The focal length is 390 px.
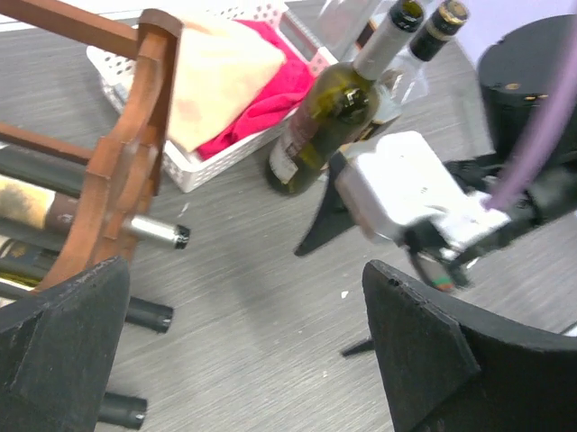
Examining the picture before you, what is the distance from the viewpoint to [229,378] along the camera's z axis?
44.0 centimetres

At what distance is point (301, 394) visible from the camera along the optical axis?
0.462 metres

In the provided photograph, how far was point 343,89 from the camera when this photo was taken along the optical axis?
1.288 feet

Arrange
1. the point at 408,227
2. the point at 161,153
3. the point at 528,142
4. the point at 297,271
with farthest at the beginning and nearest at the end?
1. the point at 297,271
2. the point at 161,153
3. the point at 528,142
4. the point at 408,227

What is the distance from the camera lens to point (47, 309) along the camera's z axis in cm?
8.7

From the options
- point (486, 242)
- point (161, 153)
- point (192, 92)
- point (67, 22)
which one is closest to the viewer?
point (486, 242)

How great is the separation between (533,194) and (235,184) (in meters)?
0.369

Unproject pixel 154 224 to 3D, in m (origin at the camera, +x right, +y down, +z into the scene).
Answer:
(-0.153, 0.010, 0.431)

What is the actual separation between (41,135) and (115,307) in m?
0.389

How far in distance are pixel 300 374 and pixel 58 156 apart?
38.8 centimetres

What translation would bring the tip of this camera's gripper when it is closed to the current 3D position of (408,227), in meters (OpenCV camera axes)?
(0.071, -0.014, 0.036)

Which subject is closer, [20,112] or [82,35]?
[82,35]

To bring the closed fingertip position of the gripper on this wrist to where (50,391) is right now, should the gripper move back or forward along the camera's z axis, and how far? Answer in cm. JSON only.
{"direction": "back", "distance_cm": 6.2}

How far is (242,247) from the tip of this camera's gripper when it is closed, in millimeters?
361

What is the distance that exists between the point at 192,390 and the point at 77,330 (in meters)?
0.364

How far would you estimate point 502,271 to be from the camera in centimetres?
64.6

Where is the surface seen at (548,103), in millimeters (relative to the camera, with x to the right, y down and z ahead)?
(122, -53, 195)

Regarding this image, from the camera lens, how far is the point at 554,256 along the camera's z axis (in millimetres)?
700

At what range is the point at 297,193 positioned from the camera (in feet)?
1.839

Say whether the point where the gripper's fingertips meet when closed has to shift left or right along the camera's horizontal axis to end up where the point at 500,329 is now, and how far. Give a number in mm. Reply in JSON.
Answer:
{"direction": "right", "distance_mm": 59}

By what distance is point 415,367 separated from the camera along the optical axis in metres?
0.104

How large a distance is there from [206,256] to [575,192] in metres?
0.369

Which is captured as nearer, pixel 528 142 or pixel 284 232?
pixel 528 142

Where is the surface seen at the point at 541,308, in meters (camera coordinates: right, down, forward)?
(0.394, 0.145, 0.645)

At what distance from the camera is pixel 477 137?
2.457 ft

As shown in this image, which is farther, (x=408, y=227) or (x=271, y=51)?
(x=271, y=51)

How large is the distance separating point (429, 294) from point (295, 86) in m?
0.467
